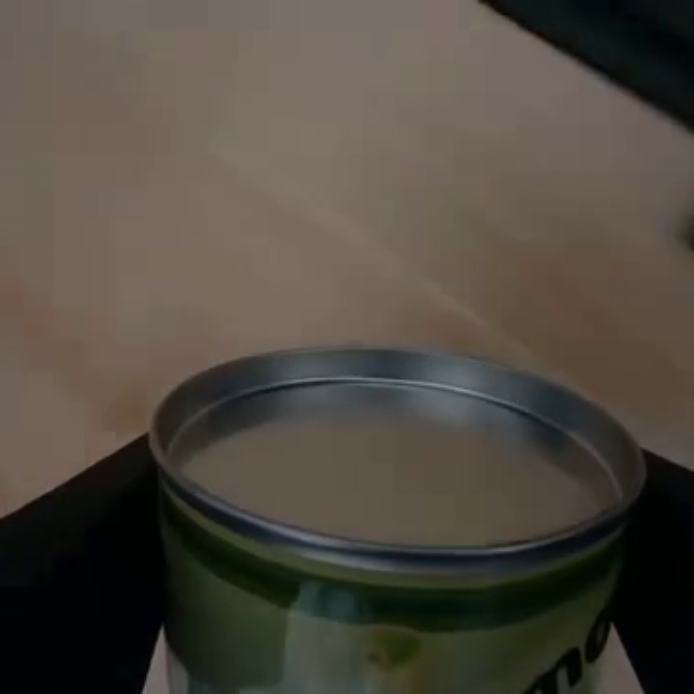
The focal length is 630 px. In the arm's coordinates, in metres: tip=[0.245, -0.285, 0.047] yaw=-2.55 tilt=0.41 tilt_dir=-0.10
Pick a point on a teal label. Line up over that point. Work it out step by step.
Teal label: at (293, 633)
Where the gripper would land: (393, 461)
Gap right in the image ≈ -0.001 m
Gap up in the image ≈ -0.009 m
Image right, in the arm's axes = (cos(yaw), sin(yaw)) = (cos(-2.55), sin(-2.55)) = (-0.830, -0.558)
Image up, in the arm's axes = (-sin(yaw), cos(yaw)) = (0.558, -0.830)
Move = gap right · image right + gap up · image up = -0.001 · (-0.830, -0.558) + (-0.009) · (0.558, -0.830) = (-0.004, 0.008) m
Target = tip + move = (0.245, -0.285) + (-0.004, 0.008) = (0.241, -0.277) m
Length of the move = √((-0.004)² + 0.008²) = 0.009 m
Lined up already (within 0.02 m)? 0.009 < 0.02, so yes
